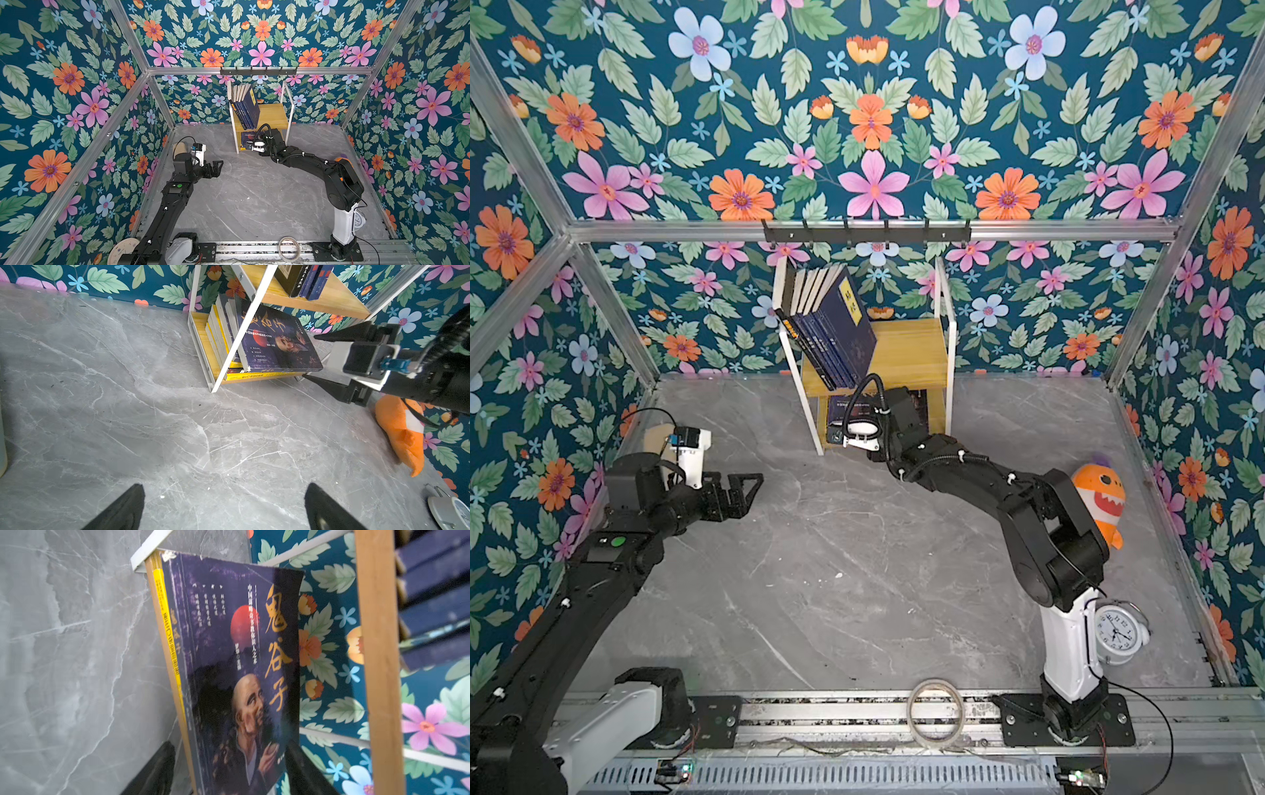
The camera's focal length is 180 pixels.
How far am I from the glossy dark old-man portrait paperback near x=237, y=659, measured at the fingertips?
~74 mm
